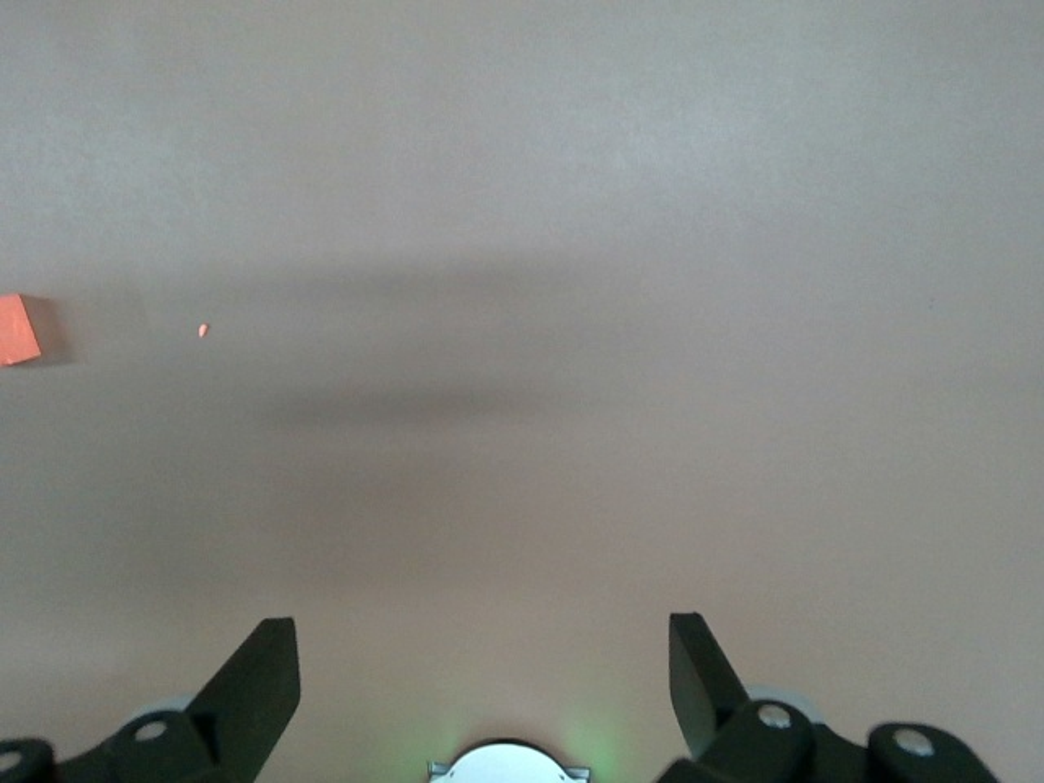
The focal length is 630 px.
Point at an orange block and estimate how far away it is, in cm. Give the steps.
Position in the image: (20, 346)
Edges: (20, 296), (20, 361)
Size in pixels = 361 - 296 = 65 px
Actual size ≈ 6.1 cm
Distance from the camera = focal length * actual size / size in pixels = 630 * 6.1 / 65 = 59.1 cm
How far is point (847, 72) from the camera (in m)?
0.493
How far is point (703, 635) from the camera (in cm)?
13.5
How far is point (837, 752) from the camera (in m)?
0.102
